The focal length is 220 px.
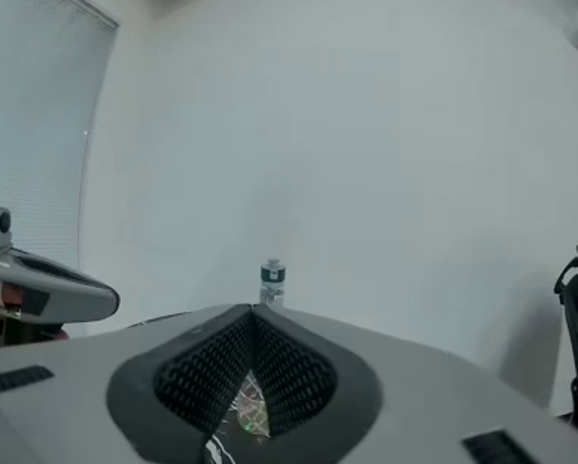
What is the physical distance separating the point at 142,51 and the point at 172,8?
42.1cm

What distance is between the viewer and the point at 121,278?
113.2 cm

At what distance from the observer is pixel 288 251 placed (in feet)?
3.138

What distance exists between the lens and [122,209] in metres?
1.111

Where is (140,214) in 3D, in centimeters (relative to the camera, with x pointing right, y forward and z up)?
(-83.6, 110.9, 8.1)

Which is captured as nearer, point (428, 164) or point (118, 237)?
point (428, 164)

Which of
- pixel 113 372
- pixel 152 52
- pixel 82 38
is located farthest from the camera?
pixel 152 52

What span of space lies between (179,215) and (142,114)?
29.63 inches

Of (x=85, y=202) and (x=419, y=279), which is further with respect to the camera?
(x=85, y=202)

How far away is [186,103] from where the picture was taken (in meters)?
1.024

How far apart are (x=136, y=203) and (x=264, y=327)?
134.8 centimetres

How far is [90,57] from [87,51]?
4.4 cm

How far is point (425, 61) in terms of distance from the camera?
740 millimetres

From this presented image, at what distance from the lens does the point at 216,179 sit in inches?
39.59

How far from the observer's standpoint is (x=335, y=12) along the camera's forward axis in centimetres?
79.8

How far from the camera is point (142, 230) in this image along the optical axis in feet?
3.646

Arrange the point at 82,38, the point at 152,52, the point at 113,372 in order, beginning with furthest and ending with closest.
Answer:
1. the point at 152,52
2. the point at 82,38
3. the point at 113,372

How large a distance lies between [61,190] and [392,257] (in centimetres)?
170.1

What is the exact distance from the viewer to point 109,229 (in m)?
1.119

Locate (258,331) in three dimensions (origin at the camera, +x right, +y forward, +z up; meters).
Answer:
(-0.013, 0.102, -0.047)

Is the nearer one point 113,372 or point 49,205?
point 113,372

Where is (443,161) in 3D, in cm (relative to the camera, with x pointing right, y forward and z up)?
(60.8, 78.0, 25.0)

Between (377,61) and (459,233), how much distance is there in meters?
0.775
